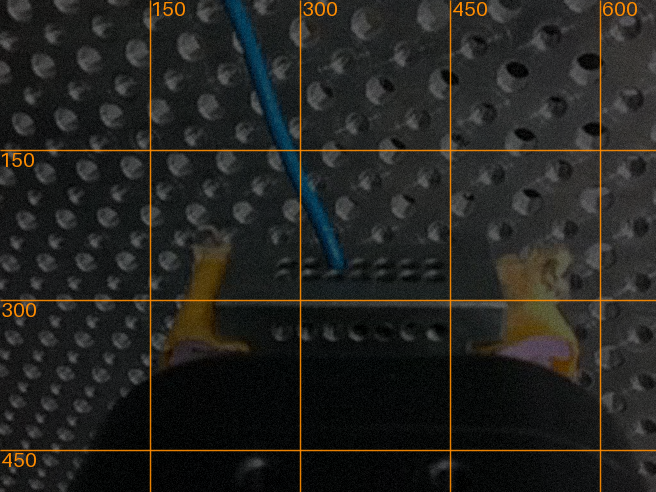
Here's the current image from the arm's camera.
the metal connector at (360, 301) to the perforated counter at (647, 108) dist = 5.2 in
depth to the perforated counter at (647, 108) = 8.2 in
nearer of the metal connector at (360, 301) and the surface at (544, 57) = the metal connector at (360, 301)
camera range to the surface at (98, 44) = 10.2 in
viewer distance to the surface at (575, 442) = 3.0 in
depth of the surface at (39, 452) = 16.1 in
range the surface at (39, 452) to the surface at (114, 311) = 5.1 in
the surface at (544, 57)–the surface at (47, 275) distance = 8.9 in
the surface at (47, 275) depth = 13.0 in
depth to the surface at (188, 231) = 11.4 in
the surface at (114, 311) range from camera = 13.0 in
